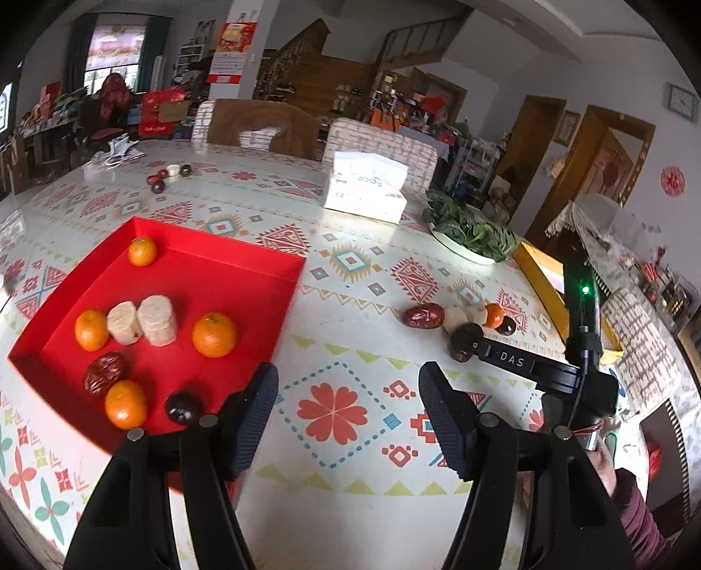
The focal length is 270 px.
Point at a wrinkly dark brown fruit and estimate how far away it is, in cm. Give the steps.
Location: (427, 315)
Edges: (401, 316), (444, 316)
Size in pixels = 444 - 401 = 43 px
Actual size ≈ 4.7 cm
Distance = focal length · actual size / size in pixels = 270 · 4.7 / 43 = 29.5 cm
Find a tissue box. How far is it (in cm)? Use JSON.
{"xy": [363, 183], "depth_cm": 42.6}
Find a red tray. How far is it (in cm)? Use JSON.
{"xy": [205, 272], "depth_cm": 25.7}
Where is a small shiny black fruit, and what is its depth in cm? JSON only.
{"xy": [183, 406], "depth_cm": 13.7}
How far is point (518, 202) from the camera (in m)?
2.749
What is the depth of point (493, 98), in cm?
325.5
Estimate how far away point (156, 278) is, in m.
0.229
